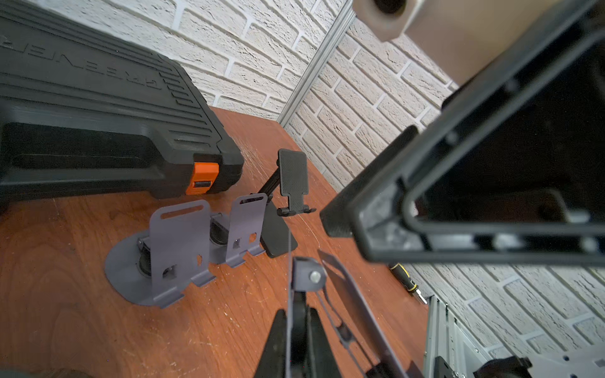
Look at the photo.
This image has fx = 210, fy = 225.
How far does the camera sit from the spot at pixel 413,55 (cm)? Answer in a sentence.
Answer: Relative to the camera, the spot at pixel 413,55 sits at a depth of 56.6 cm.
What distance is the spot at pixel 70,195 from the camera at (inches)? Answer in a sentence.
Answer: The range from the camera to the spot at pixel 70,195 is 7.9 in.
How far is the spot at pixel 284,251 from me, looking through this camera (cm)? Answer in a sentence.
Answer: Measured from the camera, the spot at pixel 284,251 is 35.9 cm away.
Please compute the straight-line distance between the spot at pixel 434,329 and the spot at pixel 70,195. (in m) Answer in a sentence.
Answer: The spot at pixel 434,329 and the spot at pixel 70,195 sit about 0.683 m from each other.
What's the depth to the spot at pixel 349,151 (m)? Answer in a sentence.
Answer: Seen from the camera, the spot at pixel 349,151 lies at a depth of 0.690 m.
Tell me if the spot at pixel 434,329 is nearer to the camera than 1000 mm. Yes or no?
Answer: Yes
